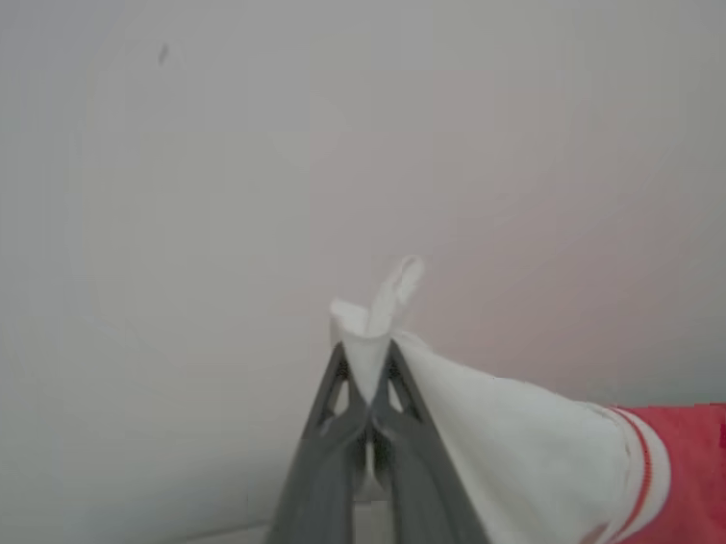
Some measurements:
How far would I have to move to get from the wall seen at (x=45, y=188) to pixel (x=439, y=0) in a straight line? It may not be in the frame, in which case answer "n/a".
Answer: Around 306 mm.
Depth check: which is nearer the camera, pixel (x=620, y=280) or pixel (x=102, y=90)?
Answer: Pixel (x=102, y=90).
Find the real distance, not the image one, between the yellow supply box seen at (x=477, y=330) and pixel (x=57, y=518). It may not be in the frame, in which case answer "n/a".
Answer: n/a
